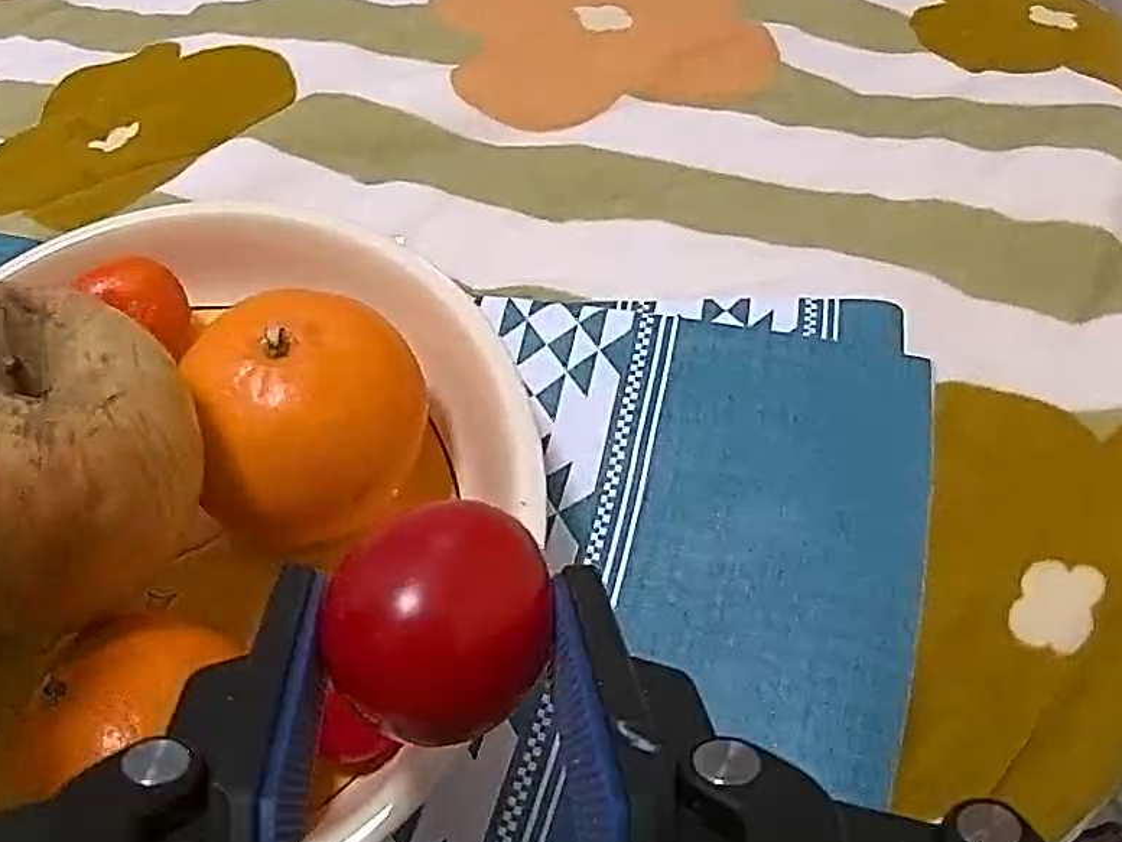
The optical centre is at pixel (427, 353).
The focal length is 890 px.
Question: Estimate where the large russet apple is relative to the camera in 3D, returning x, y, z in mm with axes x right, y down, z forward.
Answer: (-66, 13, 134)

